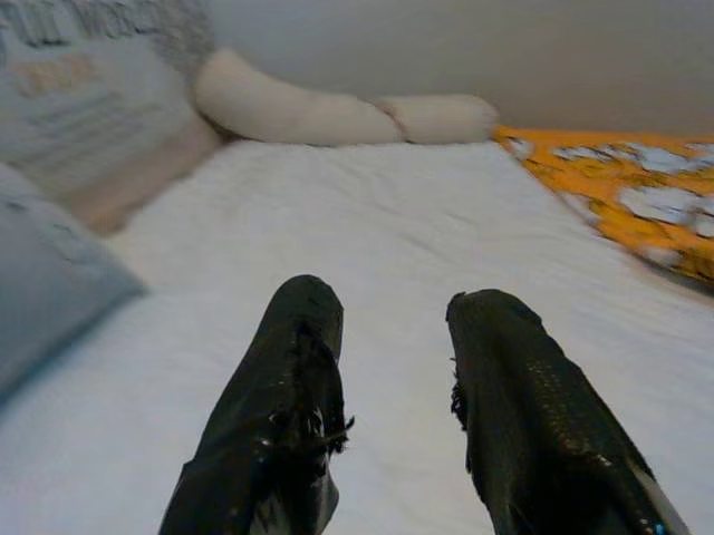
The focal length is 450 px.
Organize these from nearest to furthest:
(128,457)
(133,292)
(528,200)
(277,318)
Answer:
(277,318) → (128,457) → (133,292) → (528,200)

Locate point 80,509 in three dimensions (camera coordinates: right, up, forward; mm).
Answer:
(-176, -153, 284)

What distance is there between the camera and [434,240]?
65.1 cm

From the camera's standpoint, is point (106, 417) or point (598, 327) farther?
point (598, 327)

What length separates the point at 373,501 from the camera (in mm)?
295

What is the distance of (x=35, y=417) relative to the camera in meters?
0.347

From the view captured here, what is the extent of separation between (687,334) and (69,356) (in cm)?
59.7

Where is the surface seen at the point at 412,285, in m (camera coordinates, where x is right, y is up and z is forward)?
(0.062, -0.024, 0.537)

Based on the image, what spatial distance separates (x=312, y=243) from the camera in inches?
24.90

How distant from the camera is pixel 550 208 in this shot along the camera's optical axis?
757 millimetres

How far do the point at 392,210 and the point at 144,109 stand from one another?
514 mm

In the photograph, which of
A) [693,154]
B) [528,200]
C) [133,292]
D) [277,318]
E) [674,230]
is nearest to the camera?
[277,318]

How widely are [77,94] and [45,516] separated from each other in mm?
625

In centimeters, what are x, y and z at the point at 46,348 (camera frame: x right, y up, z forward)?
(-27.6, -7.2, 39.7)

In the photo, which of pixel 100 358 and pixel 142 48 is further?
pixel 142 48

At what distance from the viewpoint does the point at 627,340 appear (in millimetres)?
451

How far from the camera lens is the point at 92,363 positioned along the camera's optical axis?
1.318 feet

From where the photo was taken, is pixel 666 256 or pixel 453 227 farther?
pixel 453 227

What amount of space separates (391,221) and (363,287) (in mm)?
203

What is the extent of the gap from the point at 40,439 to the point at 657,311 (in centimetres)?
58.6

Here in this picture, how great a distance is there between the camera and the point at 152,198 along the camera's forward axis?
2.569 feet

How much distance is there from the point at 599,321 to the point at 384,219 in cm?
34.6

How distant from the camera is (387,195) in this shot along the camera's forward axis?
80.7 cm
